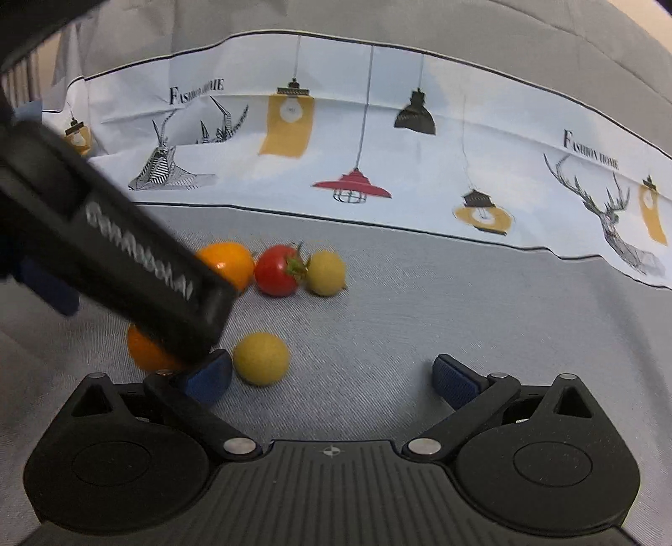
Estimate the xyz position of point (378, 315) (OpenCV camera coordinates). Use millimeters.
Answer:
(26, 20, 181)

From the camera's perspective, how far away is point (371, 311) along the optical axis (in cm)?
18.4

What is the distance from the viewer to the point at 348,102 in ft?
1.199

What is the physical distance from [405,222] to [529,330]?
14.3 cm

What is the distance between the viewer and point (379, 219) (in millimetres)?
269

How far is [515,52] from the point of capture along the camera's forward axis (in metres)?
0.304

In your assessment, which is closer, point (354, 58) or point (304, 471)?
point (304, 471)

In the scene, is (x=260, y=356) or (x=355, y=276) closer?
(x=260, y=356)

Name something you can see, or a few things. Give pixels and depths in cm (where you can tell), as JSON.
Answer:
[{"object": "white printed band", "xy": [378, 139]}, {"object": "yellow fruit", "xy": [261, 358], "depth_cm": 13.6}, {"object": "orange", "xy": [147, 349], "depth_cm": 12.5}]

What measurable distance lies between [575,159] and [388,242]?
1.219 feet

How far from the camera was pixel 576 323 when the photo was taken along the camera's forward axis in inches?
6.93

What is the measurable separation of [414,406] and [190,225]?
0.748 feet

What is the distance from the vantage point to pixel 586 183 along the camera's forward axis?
1.119 feet

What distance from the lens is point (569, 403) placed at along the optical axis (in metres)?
0.070

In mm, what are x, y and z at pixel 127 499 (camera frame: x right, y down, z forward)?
(-35, 37, 35)

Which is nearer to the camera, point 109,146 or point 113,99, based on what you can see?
point 113,99

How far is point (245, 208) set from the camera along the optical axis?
275 mm
